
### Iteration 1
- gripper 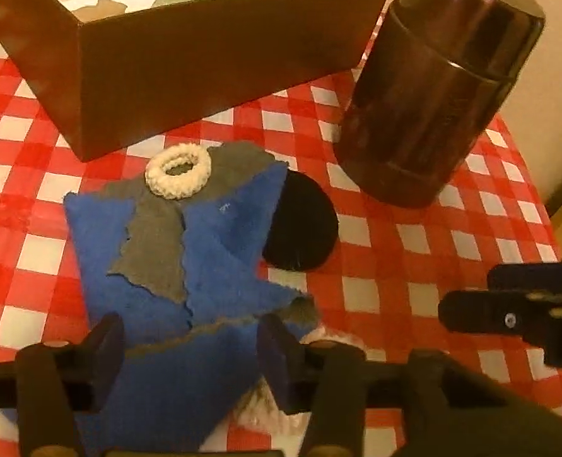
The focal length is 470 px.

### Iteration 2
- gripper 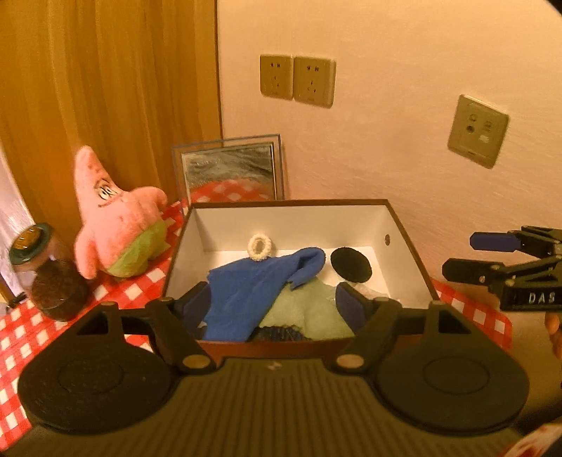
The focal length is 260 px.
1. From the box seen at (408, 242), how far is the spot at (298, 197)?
~0.296 meters
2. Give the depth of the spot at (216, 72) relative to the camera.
Its depth is about 0.551 meters.
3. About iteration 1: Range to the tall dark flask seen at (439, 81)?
0.298 meters or so.
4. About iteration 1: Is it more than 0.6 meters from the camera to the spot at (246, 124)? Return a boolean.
false
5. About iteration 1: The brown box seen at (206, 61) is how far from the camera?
Estimated at 0.332 meters.
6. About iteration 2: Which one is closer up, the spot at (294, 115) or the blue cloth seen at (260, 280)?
The blue cloth seen at (260, 280) is nearer.
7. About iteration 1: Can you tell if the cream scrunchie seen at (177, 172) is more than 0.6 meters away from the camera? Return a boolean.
false
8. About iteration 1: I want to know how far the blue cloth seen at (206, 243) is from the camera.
It's 0.283 meters away.
